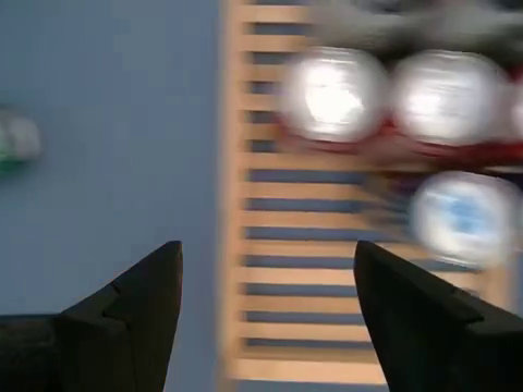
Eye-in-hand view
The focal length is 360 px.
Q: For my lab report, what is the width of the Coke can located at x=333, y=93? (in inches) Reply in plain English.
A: For the Coke can located at x=333, y=93, the width is 2.4 in.
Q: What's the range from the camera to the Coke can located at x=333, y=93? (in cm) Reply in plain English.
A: Along the camera's viewing axis, the Coke can located at x=333, y=93 is 20.4 cm out.
